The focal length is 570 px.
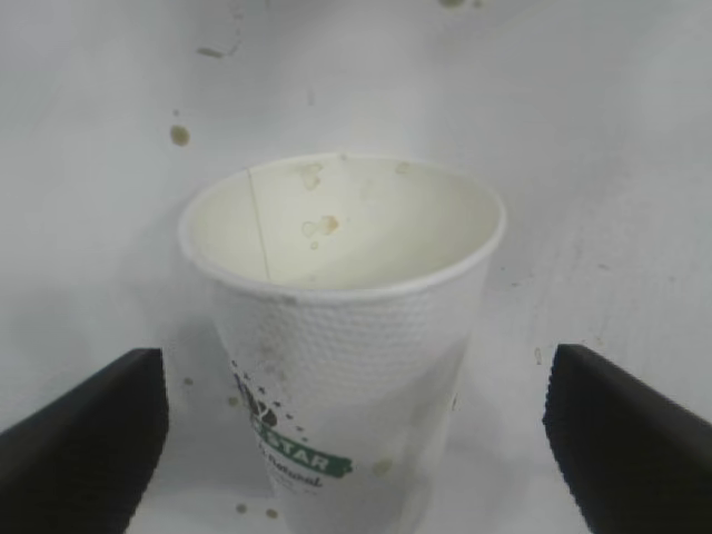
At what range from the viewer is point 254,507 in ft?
0.88

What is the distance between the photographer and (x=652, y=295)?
215 millimetres

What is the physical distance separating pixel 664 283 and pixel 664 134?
5.8 cm

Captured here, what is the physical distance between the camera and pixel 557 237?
8.20 inches

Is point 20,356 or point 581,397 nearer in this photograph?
point 581,397

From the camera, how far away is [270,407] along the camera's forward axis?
154 millimetres

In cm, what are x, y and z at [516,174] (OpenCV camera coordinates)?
(5.3, -2.7, 19.8)

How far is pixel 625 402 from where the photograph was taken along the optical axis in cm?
9.4

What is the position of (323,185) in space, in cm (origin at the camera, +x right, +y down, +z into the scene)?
(-1.4, -2.4, 20.4)

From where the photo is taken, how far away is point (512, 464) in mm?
257

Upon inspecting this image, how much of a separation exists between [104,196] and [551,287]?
0.17m

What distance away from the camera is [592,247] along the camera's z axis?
209mm

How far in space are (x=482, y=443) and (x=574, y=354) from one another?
0.15 meters

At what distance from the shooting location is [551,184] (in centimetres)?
19.9

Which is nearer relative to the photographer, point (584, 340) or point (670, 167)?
point (670, 167)

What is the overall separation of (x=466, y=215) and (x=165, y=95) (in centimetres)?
11.1

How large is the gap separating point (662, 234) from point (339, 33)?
0.431 feet

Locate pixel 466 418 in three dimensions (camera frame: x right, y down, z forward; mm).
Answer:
(44, 71, 245)

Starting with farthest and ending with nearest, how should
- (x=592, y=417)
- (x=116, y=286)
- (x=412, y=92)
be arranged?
(x=116, y=286) → (x=412, y=92) → (x=592, y=417)

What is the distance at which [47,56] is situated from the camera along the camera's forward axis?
0.631ft

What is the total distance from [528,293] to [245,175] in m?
0.11

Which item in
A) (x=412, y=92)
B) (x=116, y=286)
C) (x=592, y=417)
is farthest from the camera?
(x=116, y=286)
